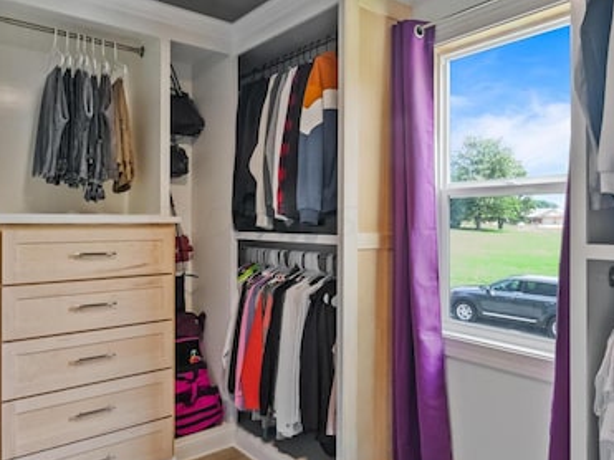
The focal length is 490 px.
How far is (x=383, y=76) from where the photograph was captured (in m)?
2.16

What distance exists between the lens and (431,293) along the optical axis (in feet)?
7.02

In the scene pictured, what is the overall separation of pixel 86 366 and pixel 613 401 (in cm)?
182

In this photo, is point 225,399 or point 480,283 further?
point 225,399

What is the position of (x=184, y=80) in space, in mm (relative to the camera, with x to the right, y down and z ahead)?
(-740, -899, 2827)

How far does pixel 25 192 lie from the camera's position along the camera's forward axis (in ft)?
7.24

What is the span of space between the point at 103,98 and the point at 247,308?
121cm

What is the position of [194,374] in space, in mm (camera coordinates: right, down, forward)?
(-618, 784, 2601)

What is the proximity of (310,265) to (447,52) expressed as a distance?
3.86ft

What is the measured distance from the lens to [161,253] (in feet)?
7.22

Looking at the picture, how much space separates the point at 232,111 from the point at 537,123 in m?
1.43

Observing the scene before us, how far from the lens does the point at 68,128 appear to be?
207cm

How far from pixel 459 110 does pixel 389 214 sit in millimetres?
568

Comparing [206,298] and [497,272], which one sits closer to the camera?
[497,272]

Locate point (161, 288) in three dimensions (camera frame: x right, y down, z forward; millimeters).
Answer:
(-682, 272, 2204)

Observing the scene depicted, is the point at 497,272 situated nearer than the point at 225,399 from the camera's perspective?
Yes

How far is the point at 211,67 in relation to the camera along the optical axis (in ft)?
8.86

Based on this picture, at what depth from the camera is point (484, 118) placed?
2184 mm

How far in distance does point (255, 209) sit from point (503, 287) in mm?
1166

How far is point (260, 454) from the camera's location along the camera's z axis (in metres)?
2.47

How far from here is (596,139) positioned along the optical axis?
4.39 feet
